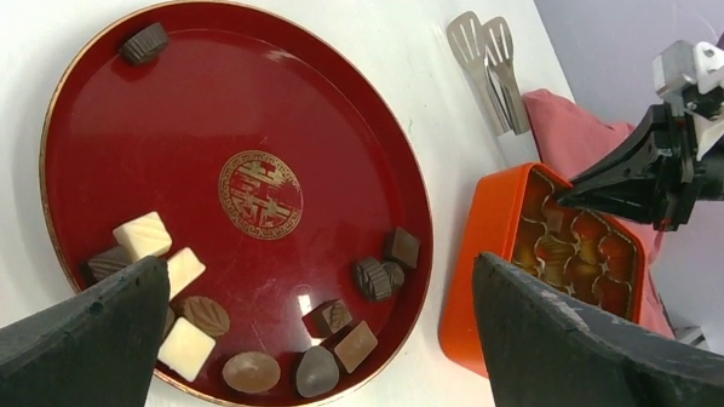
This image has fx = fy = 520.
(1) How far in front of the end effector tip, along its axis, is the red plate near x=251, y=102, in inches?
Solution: About 9.4 inches.
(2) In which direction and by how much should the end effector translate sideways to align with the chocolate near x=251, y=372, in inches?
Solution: Best guess: 1.7 inches to the left.
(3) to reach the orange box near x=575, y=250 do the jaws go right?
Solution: yes
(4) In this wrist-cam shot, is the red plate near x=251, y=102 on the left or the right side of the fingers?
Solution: Pretty sure it's left.
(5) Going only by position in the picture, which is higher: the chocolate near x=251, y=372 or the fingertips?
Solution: The fingertips are higher in the picture.
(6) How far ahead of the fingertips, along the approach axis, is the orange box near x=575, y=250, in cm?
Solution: Something like 20.0 centimetres.
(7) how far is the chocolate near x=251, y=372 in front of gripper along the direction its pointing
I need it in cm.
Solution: Around 3.9 centimetres to go.
